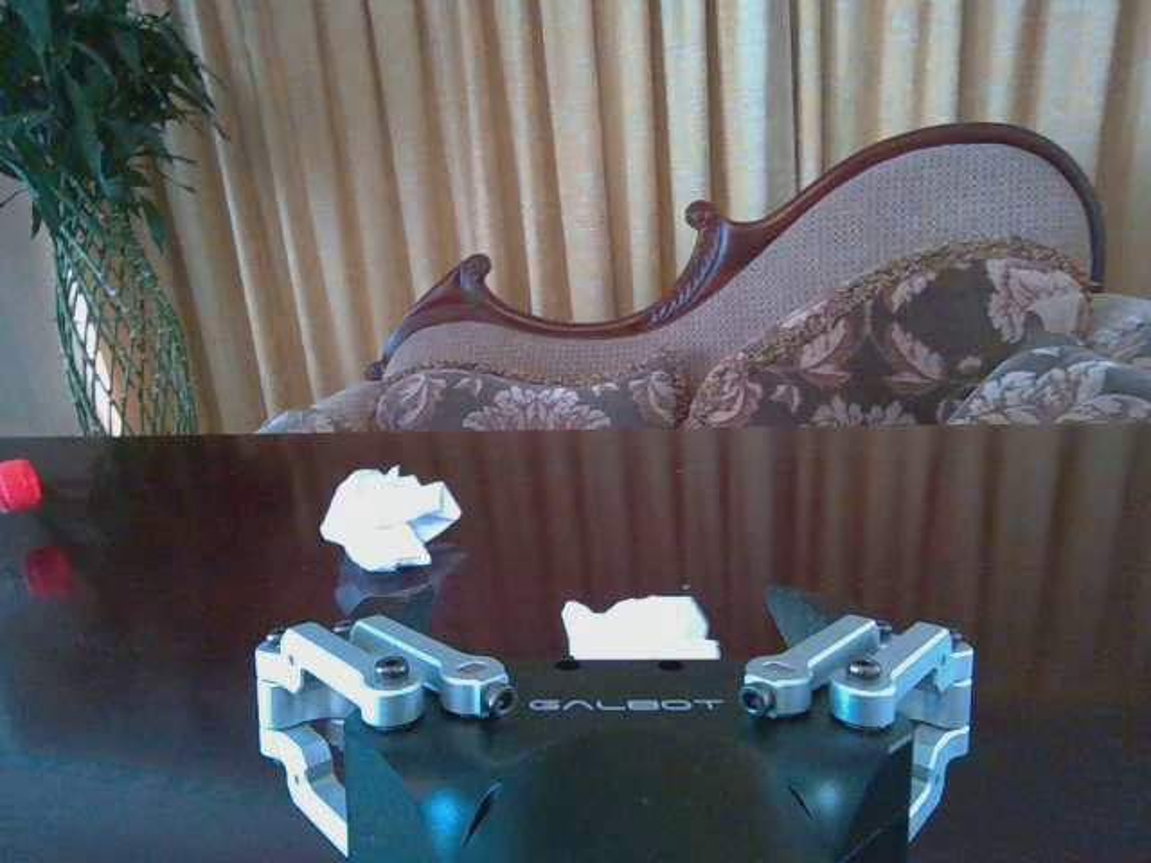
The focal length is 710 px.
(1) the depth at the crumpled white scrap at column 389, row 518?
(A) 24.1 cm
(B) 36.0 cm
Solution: B
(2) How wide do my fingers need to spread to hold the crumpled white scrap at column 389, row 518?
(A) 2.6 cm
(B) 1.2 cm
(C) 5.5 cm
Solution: C
